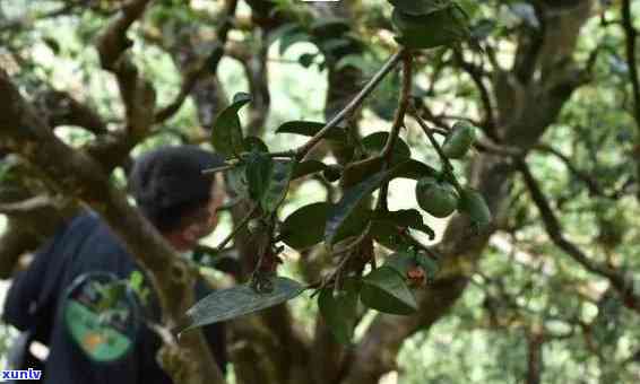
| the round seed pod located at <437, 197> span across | 0.1 feet |
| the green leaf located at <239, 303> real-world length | 0.3 feet |
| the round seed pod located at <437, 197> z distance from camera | 4.1 feet |
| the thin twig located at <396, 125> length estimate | 0.4 feet |
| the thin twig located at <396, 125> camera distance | 4.3 feet |
